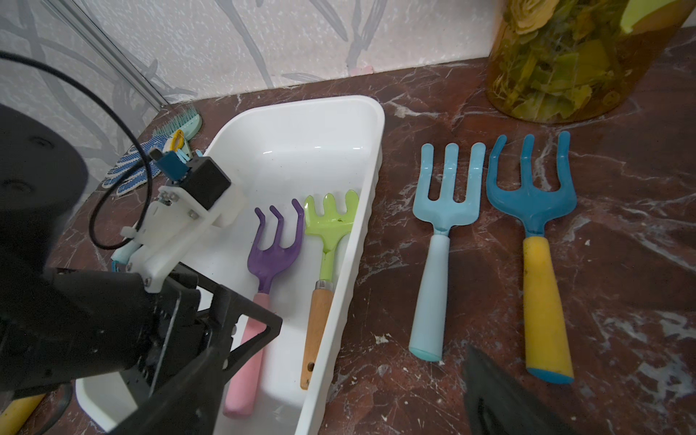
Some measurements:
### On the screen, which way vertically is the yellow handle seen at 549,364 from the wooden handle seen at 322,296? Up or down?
down

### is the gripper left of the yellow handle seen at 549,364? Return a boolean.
True

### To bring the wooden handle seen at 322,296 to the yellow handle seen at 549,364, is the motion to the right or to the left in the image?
right

